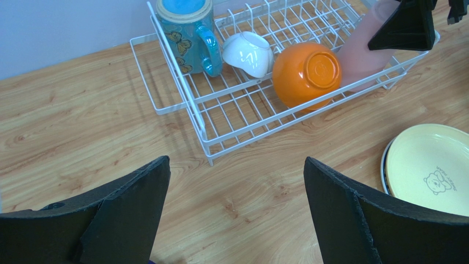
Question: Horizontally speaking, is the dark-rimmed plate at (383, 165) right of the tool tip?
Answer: Yep

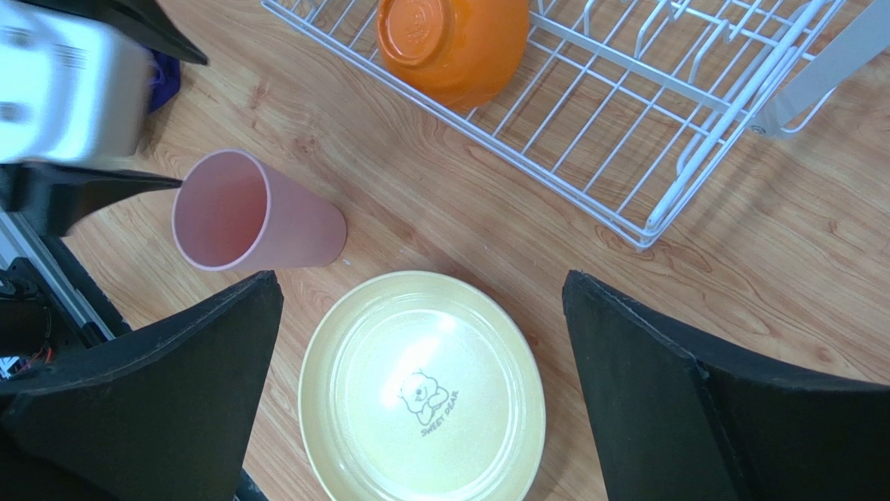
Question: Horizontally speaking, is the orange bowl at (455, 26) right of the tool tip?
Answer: Yep

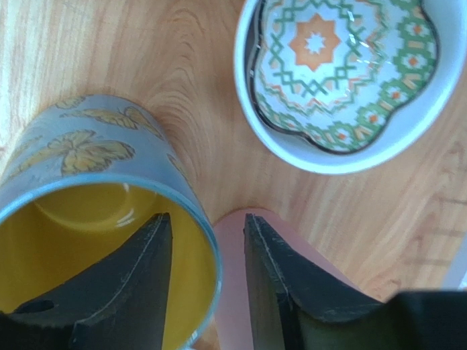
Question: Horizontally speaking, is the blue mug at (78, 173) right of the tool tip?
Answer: Nope

